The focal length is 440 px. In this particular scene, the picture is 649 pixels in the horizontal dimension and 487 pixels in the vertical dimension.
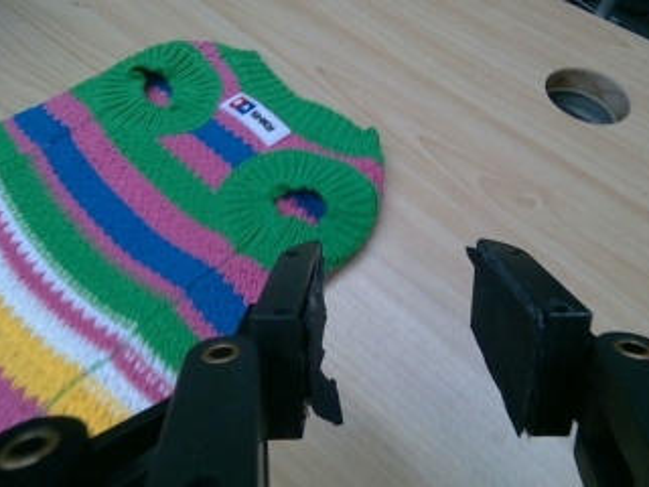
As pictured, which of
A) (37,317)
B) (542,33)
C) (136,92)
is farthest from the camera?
(542,33)

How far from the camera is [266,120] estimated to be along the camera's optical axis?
8.71 inches

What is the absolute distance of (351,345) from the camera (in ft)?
0.545

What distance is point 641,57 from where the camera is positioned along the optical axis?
26.2 cm

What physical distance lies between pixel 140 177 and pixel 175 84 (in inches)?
2.49

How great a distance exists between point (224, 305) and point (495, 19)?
0.256 meters

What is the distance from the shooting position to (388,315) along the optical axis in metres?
0.173

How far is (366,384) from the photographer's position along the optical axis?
0.158 meters

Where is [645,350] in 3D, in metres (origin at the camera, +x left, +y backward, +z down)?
(-0.049, -0.063, 0.016)

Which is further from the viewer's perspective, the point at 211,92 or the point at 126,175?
the point at 211,92

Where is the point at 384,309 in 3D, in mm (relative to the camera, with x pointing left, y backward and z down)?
(-24, -174, 26)

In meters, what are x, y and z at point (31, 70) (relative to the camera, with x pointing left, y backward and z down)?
(0.156, -0.249, -0.093)

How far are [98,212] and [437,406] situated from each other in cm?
15.9

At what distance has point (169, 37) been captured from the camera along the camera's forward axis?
26.7cm

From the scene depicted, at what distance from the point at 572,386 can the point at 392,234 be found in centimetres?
12.8

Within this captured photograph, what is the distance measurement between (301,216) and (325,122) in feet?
0.186

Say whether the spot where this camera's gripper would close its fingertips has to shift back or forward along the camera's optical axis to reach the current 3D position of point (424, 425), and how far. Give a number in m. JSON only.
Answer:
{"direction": "forward", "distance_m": 0.039}

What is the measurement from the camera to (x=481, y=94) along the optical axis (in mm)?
244

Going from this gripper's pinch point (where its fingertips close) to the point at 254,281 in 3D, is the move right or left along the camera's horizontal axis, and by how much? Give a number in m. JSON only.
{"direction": "left", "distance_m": 0.045}

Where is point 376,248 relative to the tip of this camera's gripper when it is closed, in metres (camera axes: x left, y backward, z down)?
(-0.004, -0.078, -0.006)

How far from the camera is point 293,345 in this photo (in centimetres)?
7.3

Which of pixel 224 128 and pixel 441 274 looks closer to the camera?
pixel 441 274

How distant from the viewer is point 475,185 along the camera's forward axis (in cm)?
20.9

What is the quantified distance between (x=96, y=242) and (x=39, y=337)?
4.1cm

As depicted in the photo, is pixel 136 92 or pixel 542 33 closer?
pixel 136 92

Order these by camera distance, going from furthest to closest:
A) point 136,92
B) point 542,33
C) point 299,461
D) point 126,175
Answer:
point 542,33 → point 136,92 → point 126,175 → point 299,461

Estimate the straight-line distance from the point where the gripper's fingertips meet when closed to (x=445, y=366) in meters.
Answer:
0.068
